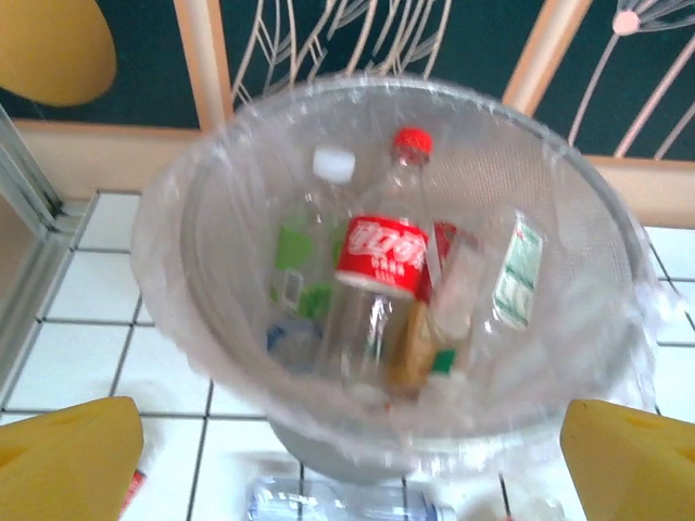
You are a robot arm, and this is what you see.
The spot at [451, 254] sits 32.3 centimeters from the camera.
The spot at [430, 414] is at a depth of 18.6 centimeters.
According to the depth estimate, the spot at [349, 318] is 30.0 centimeters from the camera.
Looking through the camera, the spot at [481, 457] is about 16.8 centimeters away.
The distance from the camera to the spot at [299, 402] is 17.4 centimeters.
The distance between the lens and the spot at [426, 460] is 16.5 centimeters.
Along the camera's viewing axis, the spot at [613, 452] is 7.8 centimeters out.
